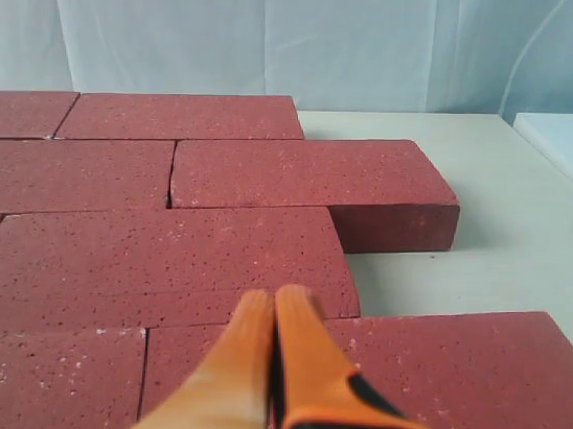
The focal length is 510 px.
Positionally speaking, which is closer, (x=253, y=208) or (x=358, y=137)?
(x=253, y=208)

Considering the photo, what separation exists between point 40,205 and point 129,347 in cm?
16.6

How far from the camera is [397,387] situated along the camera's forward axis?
10.54 inches

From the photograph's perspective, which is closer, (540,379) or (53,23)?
(540,379)

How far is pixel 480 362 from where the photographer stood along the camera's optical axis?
0.932 feet

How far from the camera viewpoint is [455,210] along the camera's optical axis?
0.425m

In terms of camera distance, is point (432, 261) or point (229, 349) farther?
point (432, 261)

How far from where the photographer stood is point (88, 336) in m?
0.283

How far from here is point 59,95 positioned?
0.553 m

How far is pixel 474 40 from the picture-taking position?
0.673m

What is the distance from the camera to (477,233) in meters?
0.478

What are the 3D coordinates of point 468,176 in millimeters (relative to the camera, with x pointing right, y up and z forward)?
(199, 41, 565)

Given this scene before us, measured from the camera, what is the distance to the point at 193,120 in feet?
1.722

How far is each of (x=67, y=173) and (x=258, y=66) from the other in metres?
0.334

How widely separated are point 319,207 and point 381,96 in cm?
35.6

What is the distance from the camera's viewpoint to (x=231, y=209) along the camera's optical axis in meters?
0.395

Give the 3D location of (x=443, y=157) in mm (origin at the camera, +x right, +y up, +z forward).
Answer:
(183, 67, 602)

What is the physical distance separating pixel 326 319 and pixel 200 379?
0.763ft

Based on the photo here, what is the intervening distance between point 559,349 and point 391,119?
0.443 meters

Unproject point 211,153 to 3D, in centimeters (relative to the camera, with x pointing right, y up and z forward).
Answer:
(-6.8, 5.6, 46.8)

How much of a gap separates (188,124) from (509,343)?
0.352 m

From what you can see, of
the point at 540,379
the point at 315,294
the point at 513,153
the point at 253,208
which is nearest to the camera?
the point at 540,379

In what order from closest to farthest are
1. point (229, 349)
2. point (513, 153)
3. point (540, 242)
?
point (229, 349)
point (540, 242)
point (513, 153)
